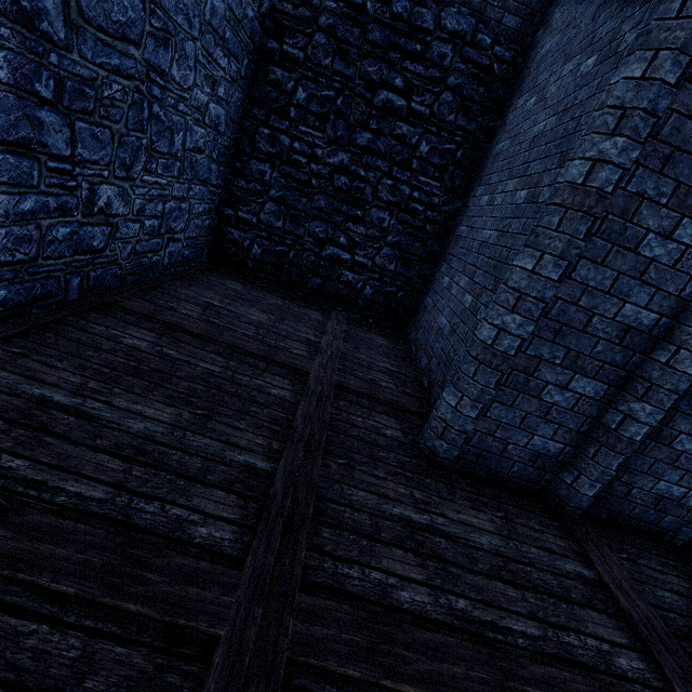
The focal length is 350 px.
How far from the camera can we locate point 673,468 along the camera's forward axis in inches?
143

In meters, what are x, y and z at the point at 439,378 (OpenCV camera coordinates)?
(1.37, 0.48, 5.09)

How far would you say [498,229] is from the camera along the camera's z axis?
489 centimetres

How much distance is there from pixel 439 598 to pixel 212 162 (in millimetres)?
6975

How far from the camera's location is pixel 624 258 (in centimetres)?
292

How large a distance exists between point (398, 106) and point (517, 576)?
24.9ft

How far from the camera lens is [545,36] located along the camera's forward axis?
590cm

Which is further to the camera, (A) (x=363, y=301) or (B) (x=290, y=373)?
(A) (x=363, y=301)

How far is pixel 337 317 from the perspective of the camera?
277 inches

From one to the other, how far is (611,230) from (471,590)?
302cm

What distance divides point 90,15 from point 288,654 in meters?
5.05

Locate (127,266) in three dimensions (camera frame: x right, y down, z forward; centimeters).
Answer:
(-306, -111, 483)

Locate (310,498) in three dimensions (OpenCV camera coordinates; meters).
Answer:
(-0.27, 1.17, 2.66)

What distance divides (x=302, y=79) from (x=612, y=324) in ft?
22.3

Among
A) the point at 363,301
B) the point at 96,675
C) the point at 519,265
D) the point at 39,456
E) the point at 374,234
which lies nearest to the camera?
the point at 96,675

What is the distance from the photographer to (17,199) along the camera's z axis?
3002mm

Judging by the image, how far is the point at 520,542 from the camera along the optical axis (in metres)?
3.10

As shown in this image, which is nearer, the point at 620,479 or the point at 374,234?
the point at 620,479

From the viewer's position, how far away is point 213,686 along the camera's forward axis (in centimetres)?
152

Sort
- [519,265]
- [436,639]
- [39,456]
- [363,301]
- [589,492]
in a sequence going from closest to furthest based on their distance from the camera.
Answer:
1. [436,639]
2. [39,456]
3. [519,265]
4. [589,492]
5. [363,301]

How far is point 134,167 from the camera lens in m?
4.27

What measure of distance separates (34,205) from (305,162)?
493 cm
